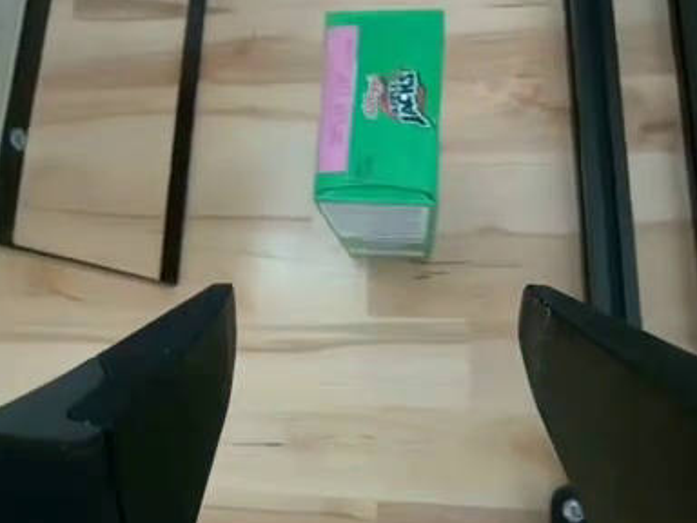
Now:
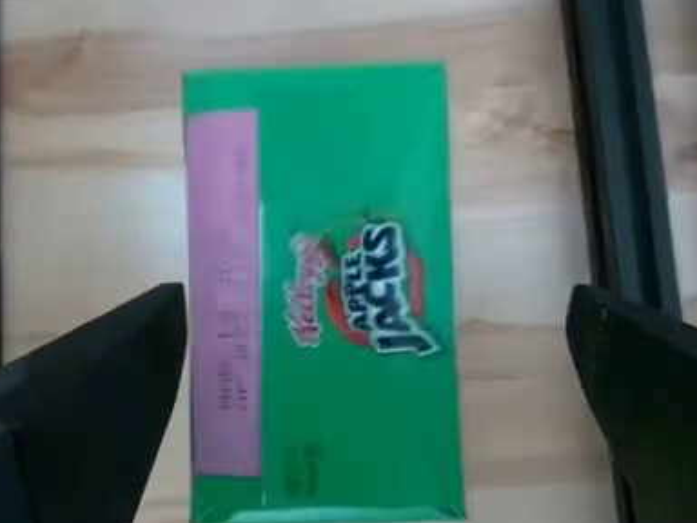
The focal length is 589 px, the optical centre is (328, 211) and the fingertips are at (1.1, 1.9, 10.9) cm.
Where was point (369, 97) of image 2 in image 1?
[409, 23]
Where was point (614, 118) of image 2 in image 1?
[591, 95]
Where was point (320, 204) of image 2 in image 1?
[382, 63]
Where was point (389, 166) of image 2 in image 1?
[414, 50]
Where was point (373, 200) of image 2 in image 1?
[405, 63]
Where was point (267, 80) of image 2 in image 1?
[364, 15]
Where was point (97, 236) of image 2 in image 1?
[246, 157]
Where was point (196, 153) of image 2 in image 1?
[329, 43]
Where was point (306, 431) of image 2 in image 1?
[367, 151]
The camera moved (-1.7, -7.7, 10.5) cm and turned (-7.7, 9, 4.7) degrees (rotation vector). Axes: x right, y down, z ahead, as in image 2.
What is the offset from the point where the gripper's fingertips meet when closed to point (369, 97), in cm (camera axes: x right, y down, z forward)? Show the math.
In image 1: (409, 23)
Lens distortion: small
With the camera's turn undone = (409, 23) rotated by (7.7, -9, -4.7) degrees = (298, -70)
Disparity in y = -70 − 97 = -167 px
Pixels from centre = -70 − 211 = -281 px
Depth = (focal length × move down − pixels from centre × move ahead) ÷ disparity = (589 × (-7.7) − (-281) × 10.5) ÷ (-167) = (-4535.3 − (-2950.5)) ÷ (-167) = -1584.8 ÷ (-167) = 9.5 cm
Right of the camera = (x − centre x) × depth ÷ focal length = (369 − 328) × 9.5 ÷ 589 = 0.7 cm
Down from the camera = (y − centre y) × depth ÷ focal length = (97 − 211) × 9.5 ÷ 589 = -1.8 cm
Offset = (right, down, depth) − fingertips = (0.7, -1.8, 9.5) − (1.1, 1.9, 10.9) = (-0.4, -3.7, -1.4) cm
Is that point where the fingertips would close? no
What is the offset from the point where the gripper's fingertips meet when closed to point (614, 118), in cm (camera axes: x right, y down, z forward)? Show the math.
In image 1: (591, 95)
Lens distortion: small
With the camera's turn undone = (591, 95) rotated by (7.7, -9, -4.7) degrees = (481, 1)
Disparity in x = 481 − 614 = -133 px
Pixels from centre = 481 − 328 = 153 px
Depth = (focal length × move right − pixels from centre × move ahead) ÷ disparity = (589 × (-1.7) − 153 × 10.5) ÷ (-133) = (-1001.3 − 1606.5) ÷ (-133) = -2607.8 ÷ (-133) = 19.6 cm
Right of the camera = (x − centre x) × depth ÷ focal length = (614 − 328) × 19.6 ÷ 589 = 9.5 cm
Down from the camera = (y − centre y) × depth ÷ focal length = (118 − 211) × 19.6 ÷ 589 = -3.1 cm
Offset = (right, down, depth) − fingertips = (9.5, -3.1, 19.6) − (1.1, 1.9, 10.9) = (8.4, -5.0, 8.7) cm
Is that point where the fingertips would close? no
